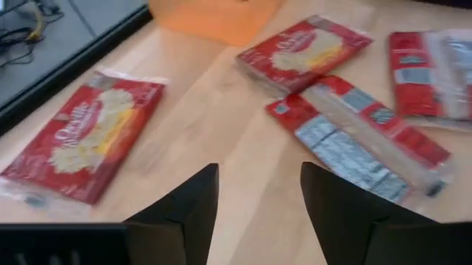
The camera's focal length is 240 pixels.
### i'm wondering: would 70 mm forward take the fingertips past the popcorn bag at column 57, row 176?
no

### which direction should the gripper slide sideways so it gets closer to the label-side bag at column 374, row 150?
right

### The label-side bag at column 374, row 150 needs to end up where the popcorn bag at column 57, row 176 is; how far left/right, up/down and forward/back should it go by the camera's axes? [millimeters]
313 mm left; 25 mm down; 3 mm back

